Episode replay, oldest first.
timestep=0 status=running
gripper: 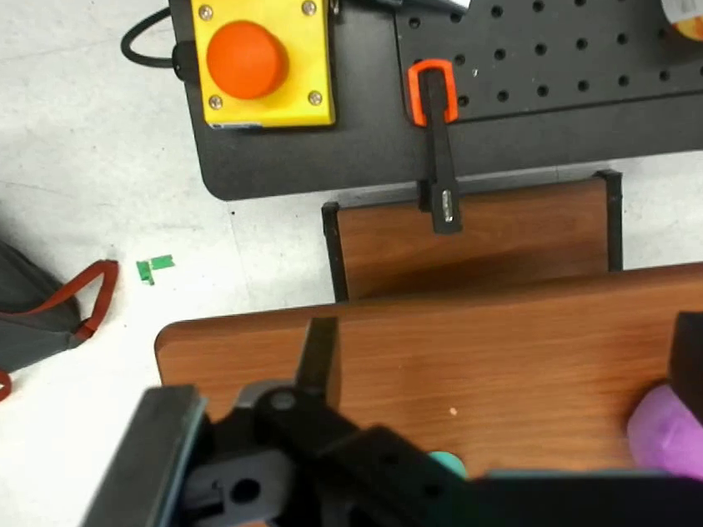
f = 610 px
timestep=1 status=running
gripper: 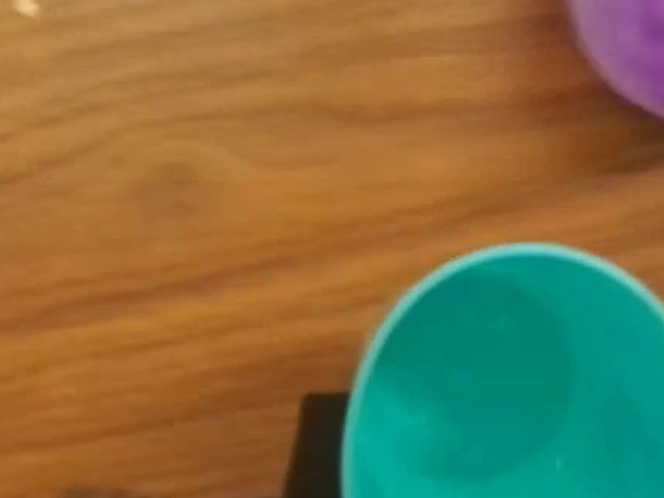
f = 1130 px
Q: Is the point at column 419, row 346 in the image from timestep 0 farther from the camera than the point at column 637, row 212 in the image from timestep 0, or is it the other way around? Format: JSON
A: {"answer": "point at column 637, row 212 in the image from timestep 0"}
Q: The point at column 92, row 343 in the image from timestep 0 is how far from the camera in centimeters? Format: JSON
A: {"answer_cm": 126.7}
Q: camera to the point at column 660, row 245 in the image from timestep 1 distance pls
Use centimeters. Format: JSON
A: {"answer_cm": 26.4}
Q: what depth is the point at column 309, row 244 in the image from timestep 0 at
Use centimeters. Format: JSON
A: {"answer_cm": 117.0}
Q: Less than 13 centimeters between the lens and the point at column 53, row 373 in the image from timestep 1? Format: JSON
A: {"answer": false}
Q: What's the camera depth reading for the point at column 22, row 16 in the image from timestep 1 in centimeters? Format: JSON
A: {"answer_cm": 25.6}
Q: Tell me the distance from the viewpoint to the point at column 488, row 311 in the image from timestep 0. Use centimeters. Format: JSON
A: {"answer_cm": 39.2}
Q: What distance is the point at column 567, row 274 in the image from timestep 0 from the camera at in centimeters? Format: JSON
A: {"answer_cm": 104.3}
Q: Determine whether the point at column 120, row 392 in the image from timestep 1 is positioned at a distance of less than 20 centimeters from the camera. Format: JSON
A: {"answer": false}
